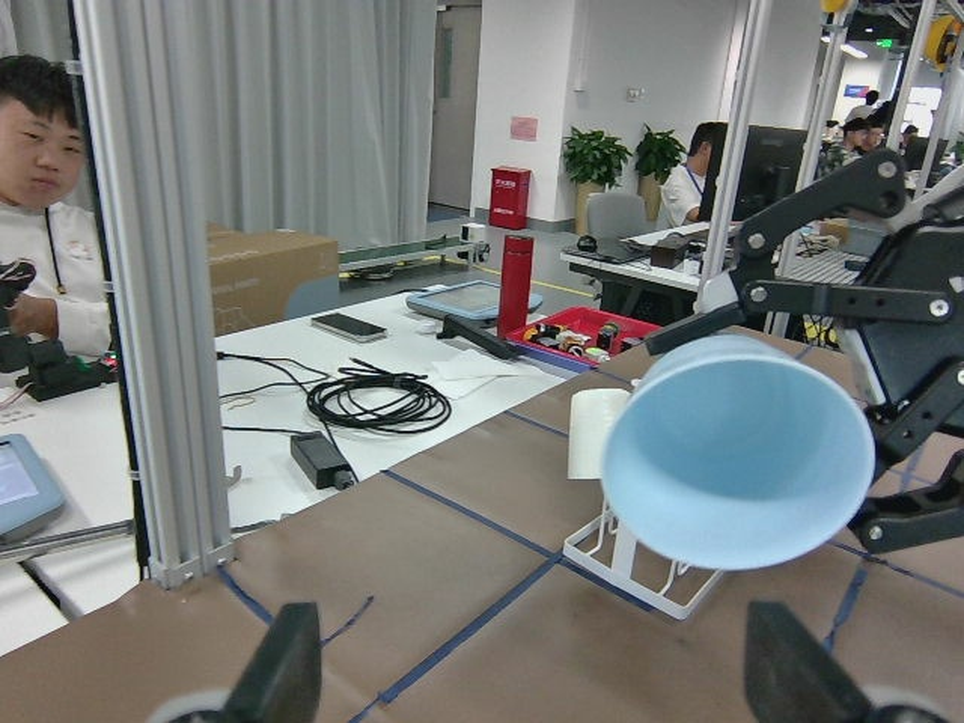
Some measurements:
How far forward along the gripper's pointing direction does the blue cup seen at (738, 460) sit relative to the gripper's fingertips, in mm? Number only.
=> 157
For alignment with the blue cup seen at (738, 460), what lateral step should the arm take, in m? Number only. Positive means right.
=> +0.103
